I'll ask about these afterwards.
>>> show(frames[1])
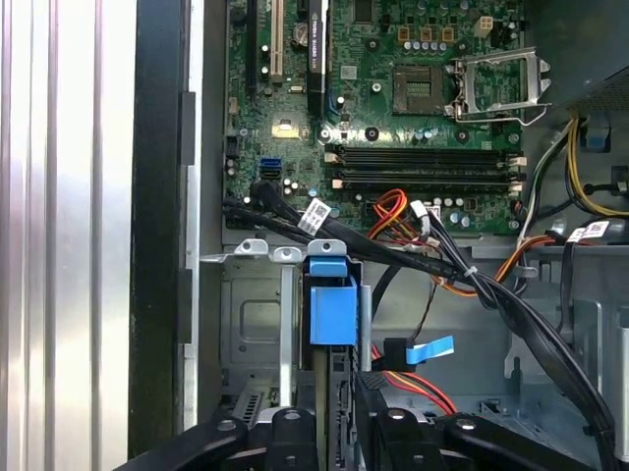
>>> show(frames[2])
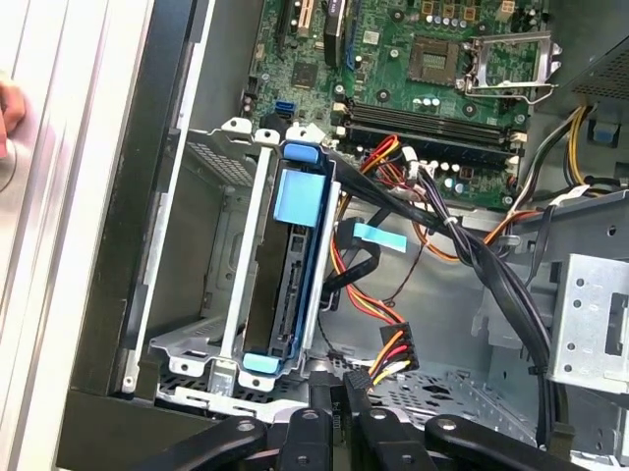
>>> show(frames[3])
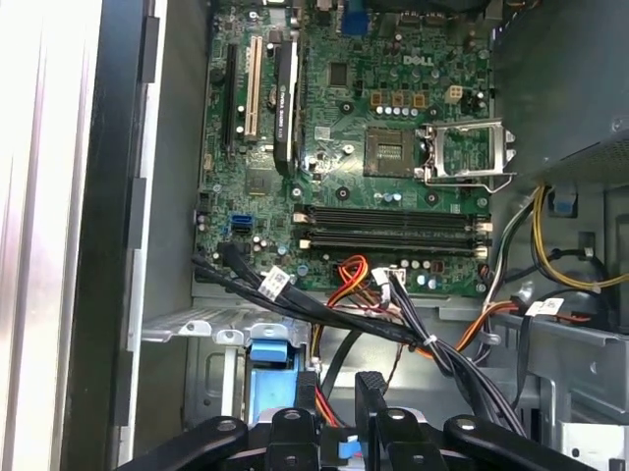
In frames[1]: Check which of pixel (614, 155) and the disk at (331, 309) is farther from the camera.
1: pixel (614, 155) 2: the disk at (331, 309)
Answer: 1
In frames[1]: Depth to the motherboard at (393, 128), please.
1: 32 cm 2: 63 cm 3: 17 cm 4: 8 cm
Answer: 1
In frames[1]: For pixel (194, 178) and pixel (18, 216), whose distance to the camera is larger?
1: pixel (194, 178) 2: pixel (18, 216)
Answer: 2
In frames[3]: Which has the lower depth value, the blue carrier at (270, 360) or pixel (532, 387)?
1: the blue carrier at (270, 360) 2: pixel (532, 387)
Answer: 1
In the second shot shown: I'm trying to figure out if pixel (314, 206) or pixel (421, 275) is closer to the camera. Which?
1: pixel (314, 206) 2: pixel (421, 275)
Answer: 1
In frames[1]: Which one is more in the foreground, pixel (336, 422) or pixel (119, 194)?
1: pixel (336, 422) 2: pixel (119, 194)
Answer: 1
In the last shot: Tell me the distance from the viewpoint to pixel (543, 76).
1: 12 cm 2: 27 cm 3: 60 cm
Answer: 2
